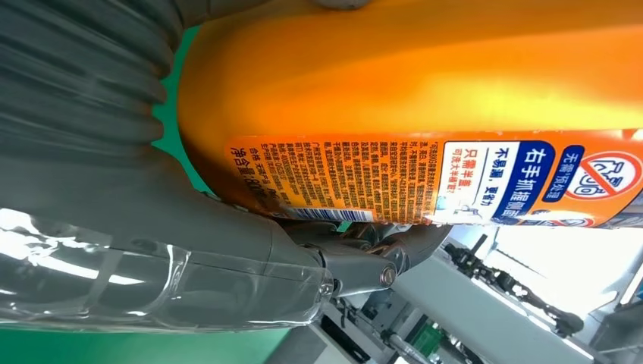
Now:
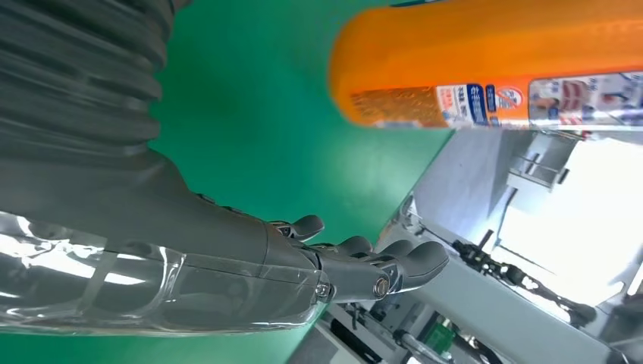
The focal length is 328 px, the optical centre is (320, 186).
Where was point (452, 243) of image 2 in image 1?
[444, 247]
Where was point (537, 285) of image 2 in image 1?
[527, 292]
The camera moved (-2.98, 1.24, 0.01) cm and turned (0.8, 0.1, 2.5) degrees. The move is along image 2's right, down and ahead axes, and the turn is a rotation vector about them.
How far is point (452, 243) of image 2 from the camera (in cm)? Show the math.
Same point in image 1: (444, 247)
Lens distortion: small
Without the rotation = (444, 247) rotated by (-0.8, -0.1, -2.5) degrees = (446, 246)
Shift in x = 446 − 452 = -6 px, too small to triangulate
Depth ≈ 183.1 cm
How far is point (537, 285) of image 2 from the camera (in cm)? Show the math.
Same point in image 1: (527, 292)
Lens distortion: small
Without the rotation = (527, 292) rotated by (-0.8, -0.1, -2.5) degrees = (532, 288)
Shift in x = 532 − 537 = -5 px, too small to triangulate
Depth ≈ 151.2 cm
